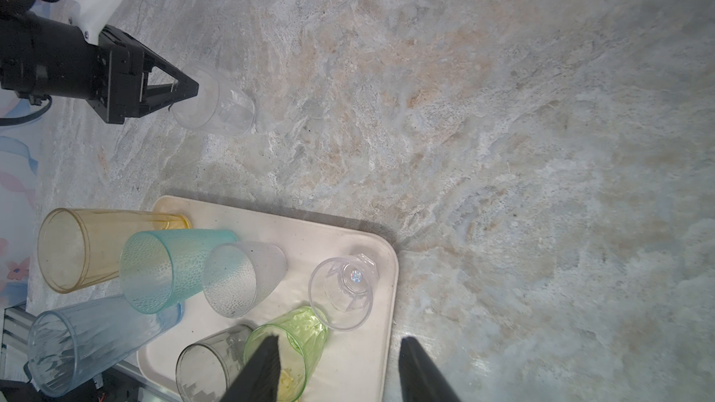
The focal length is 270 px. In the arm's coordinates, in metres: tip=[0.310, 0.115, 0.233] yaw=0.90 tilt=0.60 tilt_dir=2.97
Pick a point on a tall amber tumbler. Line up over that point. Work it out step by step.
Tall amber tumbler: at (83, 237)
Spot straight below the gripper: (406, 257)
Error right in the image ≈ -0.309 m
Error up in the image ≈ 0.021 m
Image right, in the arm's axes = (cos(yaw), sin(yaw)) = (cos(0.90), sin(0.90)) = (0.622, 0.783)
Image up, in the arm's axes = (-sin(yaw), cos(yaw)) = (-0.783, 0.622)
Move = error right × image right + error up × image up = -0.309 × (0.622, 0.783) + 0.021 × (-0.783, 0.622) = (-0.209, -0.229) m
Target = tip + move = (0.310, 0.115) + (-0.209, -0.229) = (0.101, -0.114) m
Distance to move = √((-0.209)² + (-0.229)²) = 0.310 m
Lined up before moving (within 0.02 m)? 0.310 ≥ 0.02, so no
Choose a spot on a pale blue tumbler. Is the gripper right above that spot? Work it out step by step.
Pale blue tumbler: at (86, 335)
Spot straight below the gripper: (406, 257)
Error right in the image ≈ -0.327 m
Error up in the image ≈ -0.080 m
Image right, in the arm's axes = (cos(yaw), sin(yaw)) = (cos(0.90), sin(0.90)) = (0.622, 0.783)
Image up, in the arm's axes = (-sin(yaw), cos(yaw)) = (-0.783, 0.622)
Move = error right × image right + error up × image up = -0.327 × (0.622, 0.783) + (-0.080) × (-0.783, 0.622) = (-0.141, -0.306) m
Target = tip + move = (0.310, 0.115) + (-0.141, -0.306) = (0.169, -0.191) m
Distance to move = √((-0.141)² + (-0.306)²) = 0.337 m
Lined up (within 0.02 m)? 0.337 ≥ 0.02, so no
